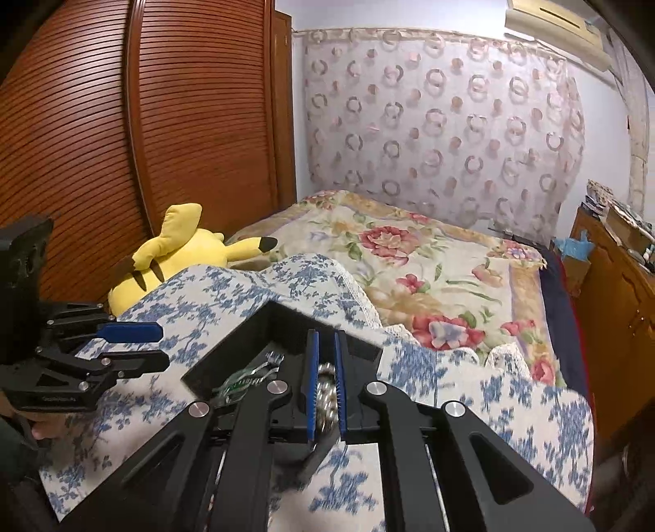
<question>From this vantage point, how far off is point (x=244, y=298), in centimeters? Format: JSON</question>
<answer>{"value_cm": 34.9}</answer>
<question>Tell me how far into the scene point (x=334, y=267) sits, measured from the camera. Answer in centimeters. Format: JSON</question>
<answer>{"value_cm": 82.5}</answer>
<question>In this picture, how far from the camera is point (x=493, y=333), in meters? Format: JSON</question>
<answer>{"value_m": 0.584}</answer>
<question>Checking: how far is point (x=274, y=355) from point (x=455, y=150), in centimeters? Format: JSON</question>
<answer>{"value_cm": 189.6}</answer>
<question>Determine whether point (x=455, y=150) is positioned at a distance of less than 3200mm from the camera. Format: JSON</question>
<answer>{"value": true}</answer>
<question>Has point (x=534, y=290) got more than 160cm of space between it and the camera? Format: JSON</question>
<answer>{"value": false}</answer>
